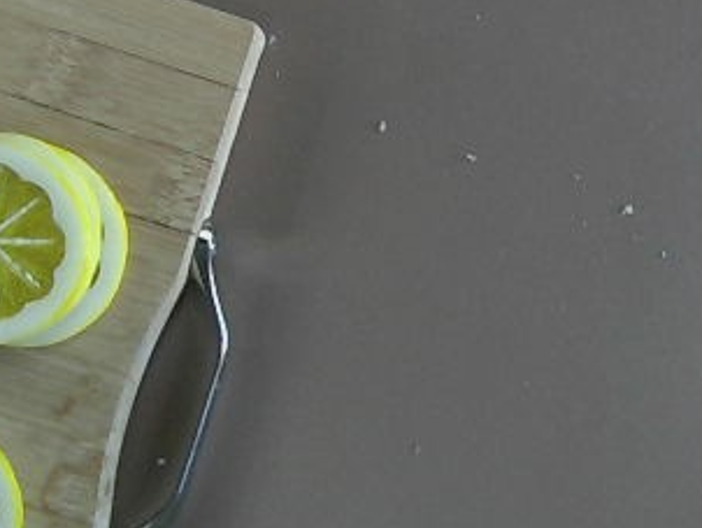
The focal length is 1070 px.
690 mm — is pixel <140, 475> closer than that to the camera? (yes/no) yes
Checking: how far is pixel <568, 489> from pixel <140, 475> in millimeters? 133
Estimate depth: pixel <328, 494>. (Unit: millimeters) 341
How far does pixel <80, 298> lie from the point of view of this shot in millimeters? 314
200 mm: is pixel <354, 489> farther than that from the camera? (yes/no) yes
